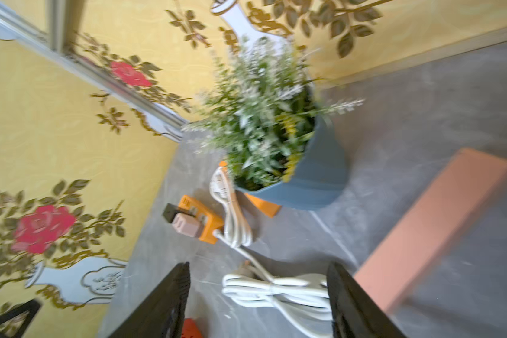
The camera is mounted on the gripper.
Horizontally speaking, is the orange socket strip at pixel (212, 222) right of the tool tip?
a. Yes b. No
b
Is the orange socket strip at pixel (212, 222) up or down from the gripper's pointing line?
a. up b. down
b
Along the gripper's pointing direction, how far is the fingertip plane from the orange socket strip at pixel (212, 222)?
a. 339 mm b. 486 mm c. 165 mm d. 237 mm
d
